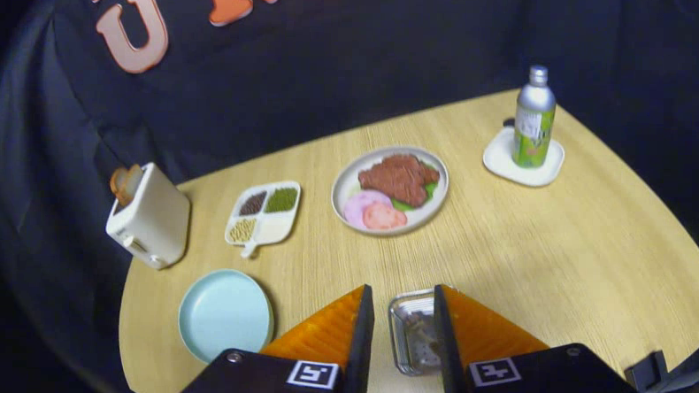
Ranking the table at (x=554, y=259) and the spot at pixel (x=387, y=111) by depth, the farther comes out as the spot at pixel (x=387, y=111).
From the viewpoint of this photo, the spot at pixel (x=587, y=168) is 383 millimeters away.
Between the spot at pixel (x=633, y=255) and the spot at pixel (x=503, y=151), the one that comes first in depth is the spot at pixel (x=633, y=255).
